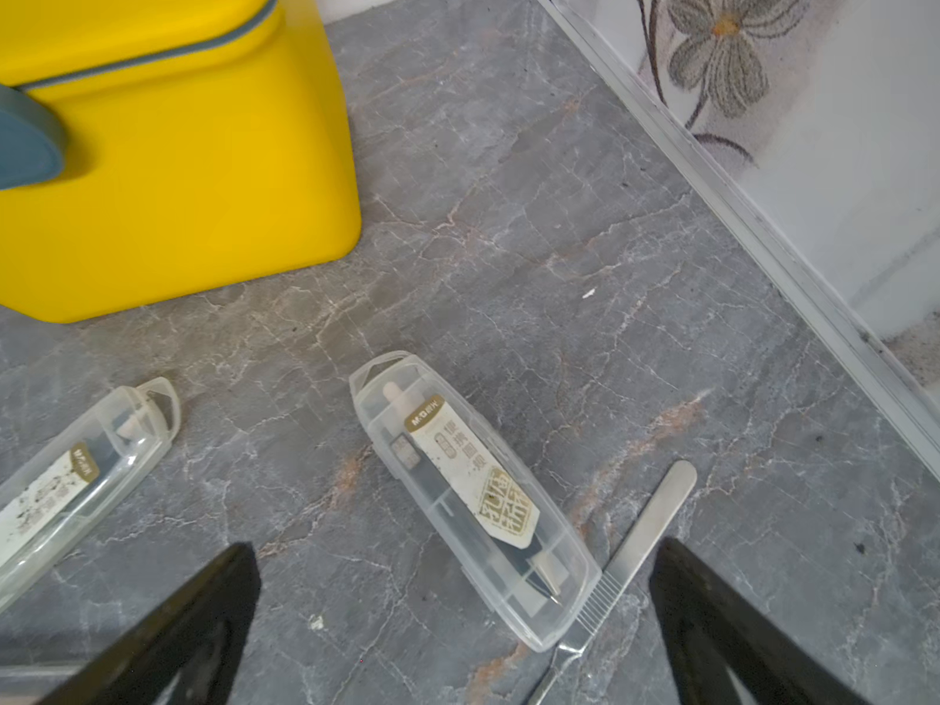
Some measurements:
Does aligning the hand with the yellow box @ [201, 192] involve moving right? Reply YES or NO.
NO

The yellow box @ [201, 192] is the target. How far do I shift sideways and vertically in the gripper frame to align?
10.6 cm to the left; 6.6 cm up

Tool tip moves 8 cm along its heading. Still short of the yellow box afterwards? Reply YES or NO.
YES

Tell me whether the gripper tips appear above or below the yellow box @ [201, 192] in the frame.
below

